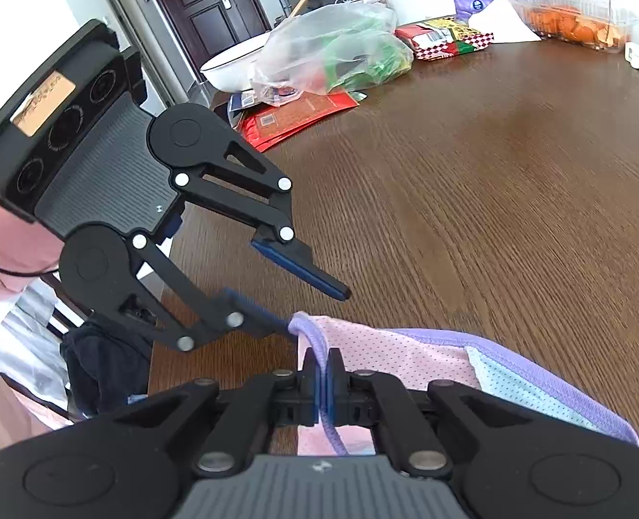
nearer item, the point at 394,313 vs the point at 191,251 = the point at 394,313
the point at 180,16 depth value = 132.0 in
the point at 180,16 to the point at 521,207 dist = 181.3 in
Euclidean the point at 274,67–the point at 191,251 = 11.7 in
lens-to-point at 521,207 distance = 9.3 in
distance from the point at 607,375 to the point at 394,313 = 5.3 in
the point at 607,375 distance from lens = 5.5 in
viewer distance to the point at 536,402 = 5.7 in
